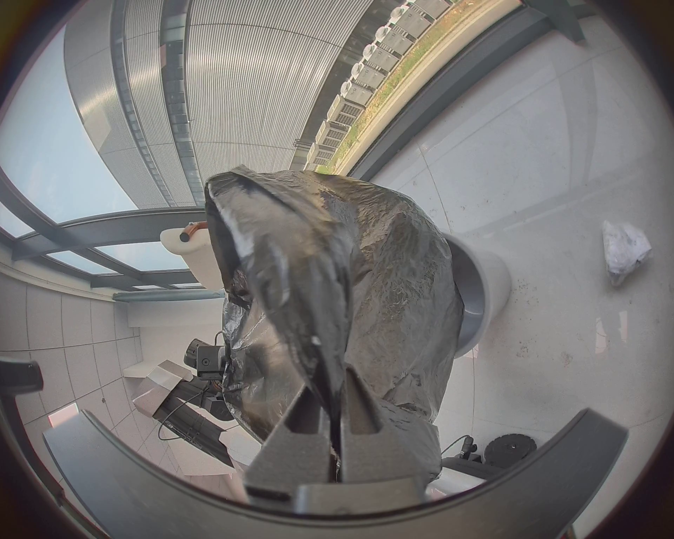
1. Give me the range from the camera to point (x=502, y=226). A rough figure will do. Use a full sentence.
Seen from the camera, point (x=502, y=226) lies at a depth of 0.33 m.
2. Checking: how far is point (x=395, y=159) from my camera right now? A rough figure will do. Use a full sentence.
From the viewpoint of this photo, point (x=395, y=159) is 0.60 m away.
3. distance camera point (x=468, y=254)
A rough figure will do. Use a full sentence.
Point (x=468, y=254) lies at roughly 0.21 m from the camera.
4. How far away from the viewer does point (x=483, y=171) sit? A rough figure will do. Use a full sentence.
Point (x=483, y=171) sits 0.35 m from the camera.
5. What's the camera's distance to point (x=476, y=203)? A rough figure will do. Use a full sentence.
Relative to the camera, point (x=476, y=203) sits at a depth of 0.38 m.
